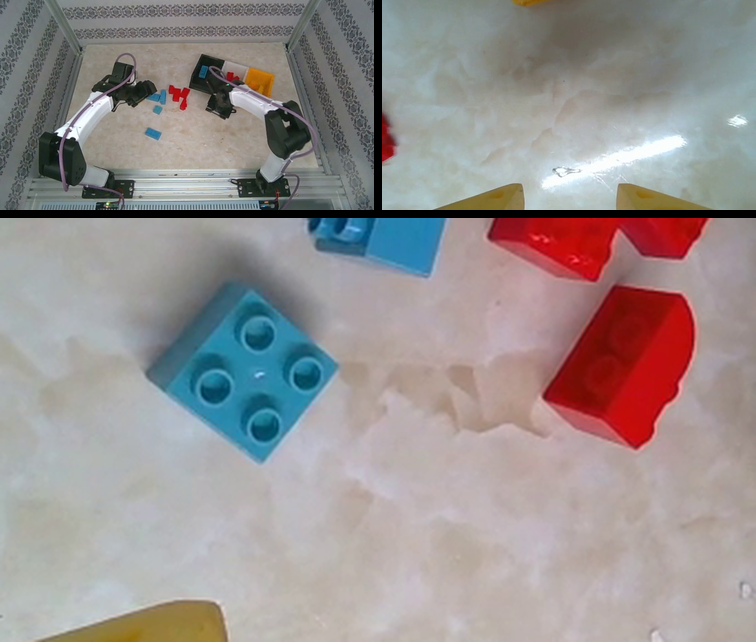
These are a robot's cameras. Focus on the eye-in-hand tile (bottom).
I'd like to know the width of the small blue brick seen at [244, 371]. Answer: 3.5 cm
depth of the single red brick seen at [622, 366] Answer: 27.2 cm
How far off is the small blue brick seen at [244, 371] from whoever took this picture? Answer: 21.0 cm
